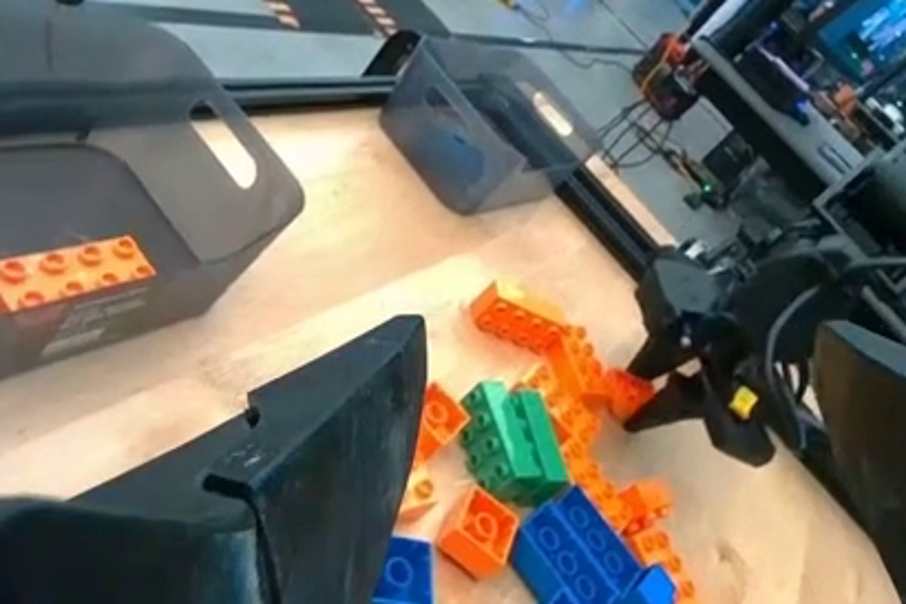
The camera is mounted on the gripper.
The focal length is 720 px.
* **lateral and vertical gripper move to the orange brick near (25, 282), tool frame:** 238 millimetres left / 68 millimetres down
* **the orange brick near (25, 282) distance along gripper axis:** 182 millimetres
